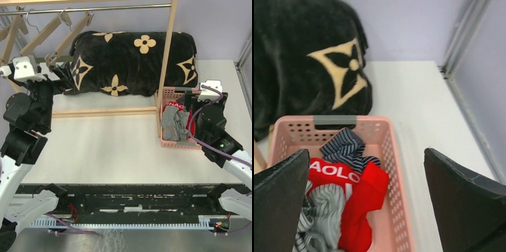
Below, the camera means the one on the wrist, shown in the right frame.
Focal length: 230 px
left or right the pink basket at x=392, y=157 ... right
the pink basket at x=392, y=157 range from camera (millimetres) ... 395
